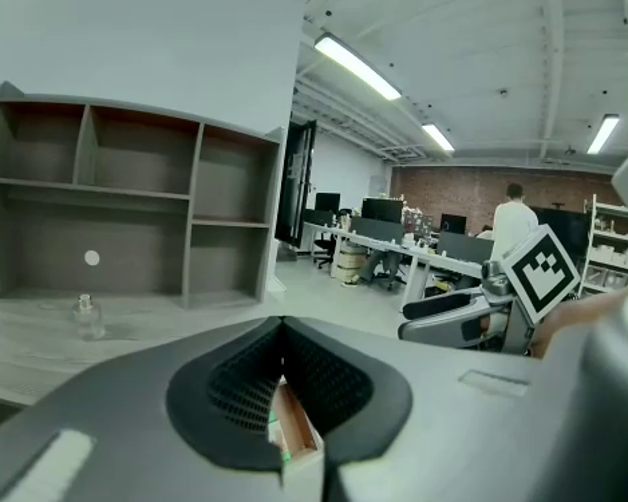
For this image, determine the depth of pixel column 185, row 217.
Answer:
55cm.
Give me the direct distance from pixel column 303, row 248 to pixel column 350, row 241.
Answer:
118cm.
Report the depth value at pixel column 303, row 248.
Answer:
399cm.
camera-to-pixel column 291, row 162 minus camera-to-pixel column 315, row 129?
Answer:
48cm.
